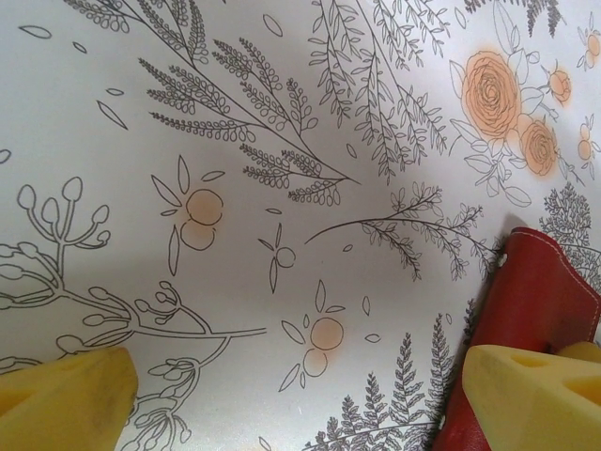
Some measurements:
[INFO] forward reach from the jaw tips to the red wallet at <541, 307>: 2.4 inches
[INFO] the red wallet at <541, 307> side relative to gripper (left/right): Right
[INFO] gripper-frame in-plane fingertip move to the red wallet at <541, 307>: Right by 4.1 inches / down by 1.3 inches
